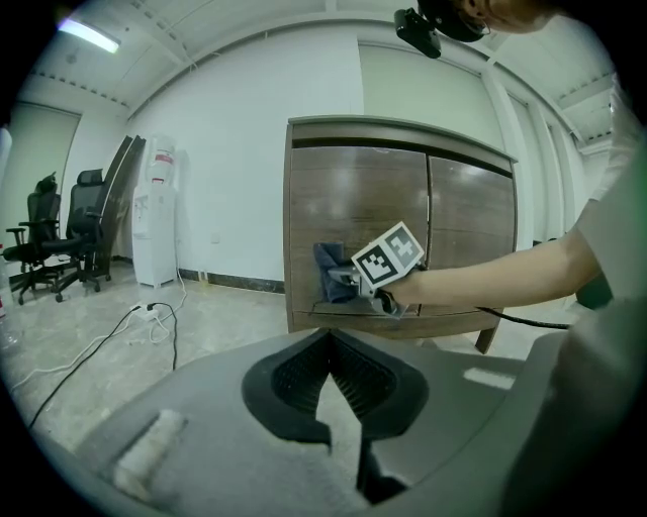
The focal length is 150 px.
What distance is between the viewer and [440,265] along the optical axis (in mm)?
349

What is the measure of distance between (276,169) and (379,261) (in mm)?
933

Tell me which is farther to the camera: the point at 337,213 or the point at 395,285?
the point at 337,213

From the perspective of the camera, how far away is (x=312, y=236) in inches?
14.66

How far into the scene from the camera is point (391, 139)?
31.3 centimetres

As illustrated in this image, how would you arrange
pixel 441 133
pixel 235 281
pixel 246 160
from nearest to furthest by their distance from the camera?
pixel 441 133
pixel 246 160
pixel 235 281

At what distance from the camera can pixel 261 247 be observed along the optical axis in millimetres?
944

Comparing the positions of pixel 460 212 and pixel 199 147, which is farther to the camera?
pixel 199 147

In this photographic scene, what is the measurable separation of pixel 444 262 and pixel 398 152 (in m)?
0.310

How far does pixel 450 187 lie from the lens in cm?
31.5

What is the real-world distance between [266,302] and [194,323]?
1.326 ft

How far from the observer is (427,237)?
34.4 cm

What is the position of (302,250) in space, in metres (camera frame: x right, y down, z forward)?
(-0.054, -0.012, 0.380)

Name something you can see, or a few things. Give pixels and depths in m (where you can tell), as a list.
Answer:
- white wall [234,151]: 0.858 m
- white water dispenser [156,218]

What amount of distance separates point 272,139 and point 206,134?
65.2 centimetres

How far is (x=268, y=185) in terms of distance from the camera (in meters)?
0.877

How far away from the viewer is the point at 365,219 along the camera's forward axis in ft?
1.164

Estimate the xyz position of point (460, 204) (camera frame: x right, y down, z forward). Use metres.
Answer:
(0.367, -0.139, 0.318)
